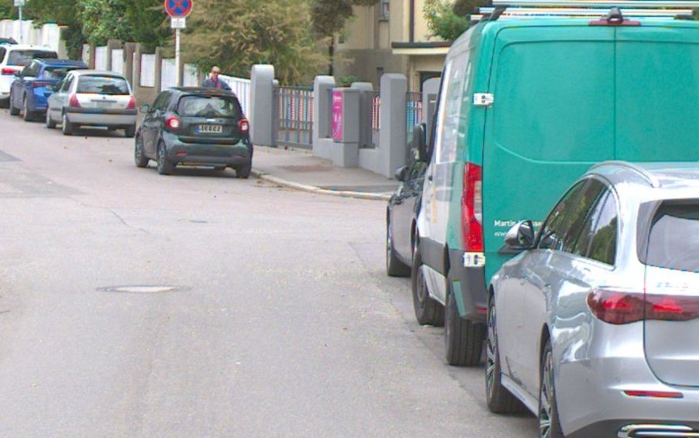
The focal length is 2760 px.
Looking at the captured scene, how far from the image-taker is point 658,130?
1773 centimetres

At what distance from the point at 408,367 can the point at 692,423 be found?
22.9 ft

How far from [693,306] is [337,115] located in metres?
44.1

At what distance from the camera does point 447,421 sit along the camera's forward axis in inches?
605

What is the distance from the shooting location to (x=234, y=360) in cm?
1851

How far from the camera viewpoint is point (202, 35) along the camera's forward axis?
225 feet

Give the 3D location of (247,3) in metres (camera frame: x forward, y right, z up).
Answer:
(64.82, -2.39, 5.03)

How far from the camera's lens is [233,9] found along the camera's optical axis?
64994mm

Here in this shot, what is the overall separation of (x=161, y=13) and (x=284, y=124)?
13.0 metres

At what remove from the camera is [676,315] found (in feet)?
38.5

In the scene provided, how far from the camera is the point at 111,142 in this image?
56.7 metres

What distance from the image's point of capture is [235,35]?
63562mm

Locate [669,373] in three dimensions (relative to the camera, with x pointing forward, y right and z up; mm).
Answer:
(11726, 1357, -648)

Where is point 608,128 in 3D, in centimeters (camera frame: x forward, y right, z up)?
(1777, 166, 57)

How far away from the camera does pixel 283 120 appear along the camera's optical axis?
58.8 metres
